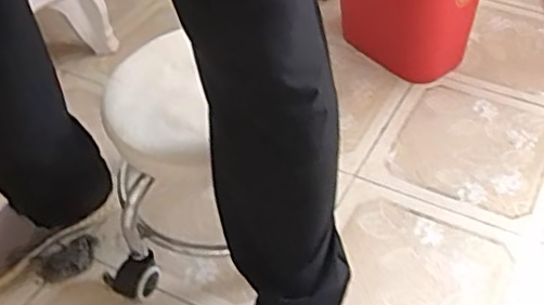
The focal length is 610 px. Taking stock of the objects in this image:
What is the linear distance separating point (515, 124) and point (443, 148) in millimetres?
142

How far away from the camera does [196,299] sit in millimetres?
853

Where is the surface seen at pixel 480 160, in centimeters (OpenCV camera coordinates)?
(34.4, 1.4, 97.9)

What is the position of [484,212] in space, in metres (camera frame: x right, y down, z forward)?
(0.325, 0.092, 0.909)

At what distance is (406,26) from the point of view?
3.284 ft

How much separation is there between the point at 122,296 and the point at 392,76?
0.61m

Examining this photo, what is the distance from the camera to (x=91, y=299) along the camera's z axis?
869mm

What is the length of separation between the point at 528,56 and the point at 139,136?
794 millimetres

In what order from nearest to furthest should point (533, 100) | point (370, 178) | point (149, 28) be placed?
point (370, 178)
point (533, 100)
point (149, 28)

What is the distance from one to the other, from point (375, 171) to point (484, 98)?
0.897 feet

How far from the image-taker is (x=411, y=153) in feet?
3.29

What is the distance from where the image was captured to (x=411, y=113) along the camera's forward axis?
1.08 meters

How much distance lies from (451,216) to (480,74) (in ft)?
1.19

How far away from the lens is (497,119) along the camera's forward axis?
104.5 centimetres

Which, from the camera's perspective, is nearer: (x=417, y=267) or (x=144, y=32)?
(x=417, y=267)

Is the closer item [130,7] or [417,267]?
[417,267]

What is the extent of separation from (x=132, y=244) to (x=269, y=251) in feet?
0.82

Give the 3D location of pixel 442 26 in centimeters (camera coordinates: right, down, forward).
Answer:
(28.4, -21.0, 98.7)

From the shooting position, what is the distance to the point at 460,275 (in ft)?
2.75

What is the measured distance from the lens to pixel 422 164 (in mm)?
985

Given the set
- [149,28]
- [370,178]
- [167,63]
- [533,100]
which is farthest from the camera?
[149,28]

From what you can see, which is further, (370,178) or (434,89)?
(434,89)

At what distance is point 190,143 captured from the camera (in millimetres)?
737
